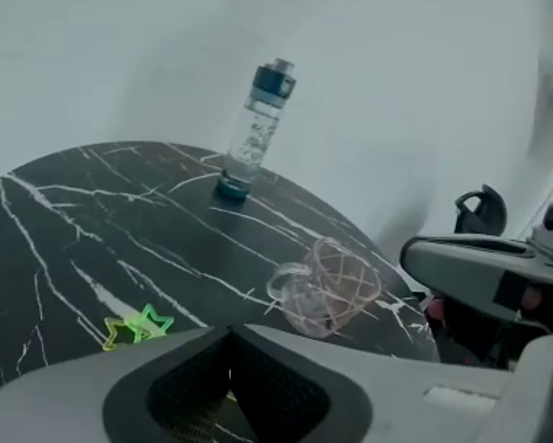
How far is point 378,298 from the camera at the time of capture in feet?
1.246

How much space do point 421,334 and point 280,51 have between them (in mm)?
767

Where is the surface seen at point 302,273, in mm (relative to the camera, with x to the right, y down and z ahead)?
(28, 56, 234)

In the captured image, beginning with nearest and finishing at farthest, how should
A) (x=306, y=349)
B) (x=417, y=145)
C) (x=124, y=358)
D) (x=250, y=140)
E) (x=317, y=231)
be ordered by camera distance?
(x=124, y=358) < (x=306, y=349) < (x=250, y=140) < (x=317, y=231) < (x=417, y=145)

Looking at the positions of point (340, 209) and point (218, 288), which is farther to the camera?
point (340, 209)

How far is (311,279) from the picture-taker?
23.3 centimetres

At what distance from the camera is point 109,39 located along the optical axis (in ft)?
1.200

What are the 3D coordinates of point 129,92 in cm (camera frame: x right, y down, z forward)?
(-40.5, -37.7, 48.0)

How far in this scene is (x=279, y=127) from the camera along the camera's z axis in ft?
2.314

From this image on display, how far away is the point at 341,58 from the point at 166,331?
2.713 ft

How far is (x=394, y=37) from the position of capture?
598mm

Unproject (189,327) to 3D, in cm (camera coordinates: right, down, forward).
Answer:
(-8.2, 10.6, 19.2)

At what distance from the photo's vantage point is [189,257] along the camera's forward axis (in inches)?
10.27

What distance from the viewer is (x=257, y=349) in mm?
86

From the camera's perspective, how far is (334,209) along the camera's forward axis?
2.028ft

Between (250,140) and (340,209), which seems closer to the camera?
(250,140)

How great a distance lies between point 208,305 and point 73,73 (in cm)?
71.4

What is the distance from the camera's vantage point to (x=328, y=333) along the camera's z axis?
25.6cm

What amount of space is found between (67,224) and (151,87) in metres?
0.503

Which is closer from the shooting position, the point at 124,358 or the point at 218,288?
the point at 124,358

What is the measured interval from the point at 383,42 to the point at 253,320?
89.5cm

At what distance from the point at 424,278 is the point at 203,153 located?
55.7 cm

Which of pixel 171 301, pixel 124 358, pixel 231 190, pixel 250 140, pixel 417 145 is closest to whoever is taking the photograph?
pixel 124 358
